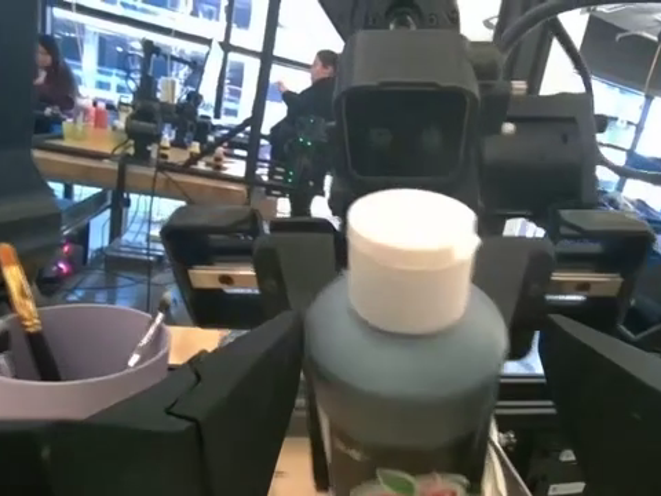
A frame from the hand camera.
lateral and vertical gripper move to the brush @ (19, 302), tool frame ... 18 centimetres to the left and 4 centimetres down.
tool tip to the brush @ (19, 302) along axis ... 9 centimetres.
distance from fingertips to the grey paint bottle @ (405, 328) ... 2 centimetres.
